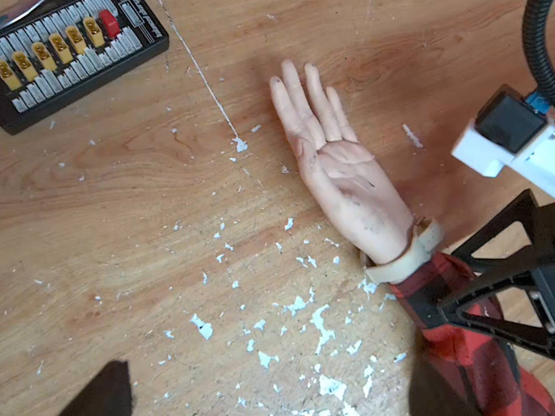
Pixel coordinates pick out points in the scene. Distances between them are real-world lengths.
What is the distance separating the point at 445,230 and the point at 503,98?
165 millimetres

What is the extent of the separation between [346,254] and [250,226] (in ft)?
0.287

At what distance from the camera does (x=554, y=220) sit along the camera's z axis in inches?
9.48

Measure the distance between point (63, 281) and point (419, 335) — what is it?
0.289 m

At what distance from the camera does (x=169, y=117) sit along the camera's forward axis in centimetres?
32.2

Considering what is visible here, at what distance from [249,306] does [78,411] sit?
239 mm

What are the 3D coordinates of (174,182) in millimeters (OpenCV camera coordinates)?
(-84, -21, 315)

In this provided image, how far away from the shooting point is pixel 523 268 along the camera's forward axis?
236 mm

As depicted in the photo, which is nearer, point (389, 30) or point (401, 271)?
point (401, 271)

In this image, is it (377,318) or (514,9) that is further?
(514,9)

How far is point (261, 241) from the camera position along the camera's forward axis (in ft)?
1.073

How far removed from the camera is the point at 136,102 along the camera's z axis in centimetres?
31.6

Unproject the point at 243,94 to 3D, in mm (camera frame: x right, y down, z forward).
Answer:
(-31, -97, 342)

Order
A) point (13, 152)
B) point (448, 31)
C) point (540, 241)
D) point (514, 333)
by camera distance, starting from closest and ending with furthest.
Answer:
point (540, 241), point (514, 333), point (13, 152), point (448, 31)

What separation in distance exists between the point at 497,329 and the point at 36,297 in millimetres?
316

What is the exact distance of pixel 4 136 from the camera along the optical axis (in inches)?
11.26

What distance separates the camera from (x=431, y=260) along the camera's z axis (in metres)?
0.315

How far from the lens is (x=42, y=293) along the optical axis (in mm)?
279

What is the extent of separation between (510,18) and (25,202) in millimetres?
534

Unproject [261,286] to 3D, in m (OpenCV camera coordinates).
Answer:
(-0.013, 0.057, 0.321)

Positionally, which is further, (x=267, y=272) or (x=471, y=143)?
(x=267, y=272)

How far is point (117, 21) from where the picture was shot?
12.11 inches

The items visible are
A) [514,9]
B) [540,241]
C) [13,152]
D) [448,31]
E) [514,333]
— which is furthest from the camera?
[514,9]
